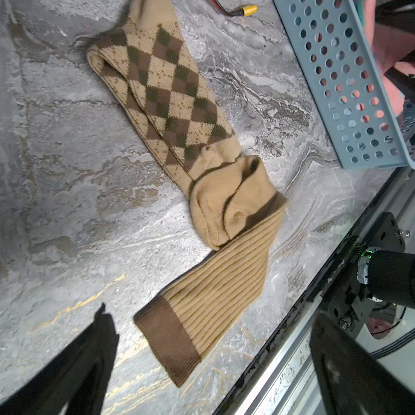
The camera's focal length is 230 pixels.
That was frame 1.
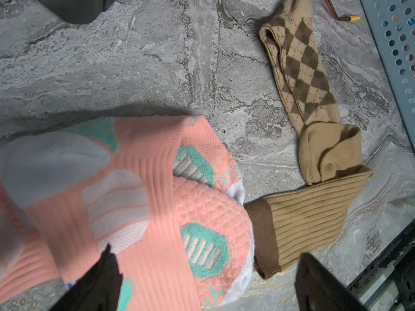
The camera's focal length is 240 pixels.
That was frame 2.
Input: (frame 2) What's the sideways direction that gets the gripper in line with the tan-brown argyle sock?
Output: right
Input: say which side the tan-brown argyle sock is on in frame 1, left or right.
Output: left
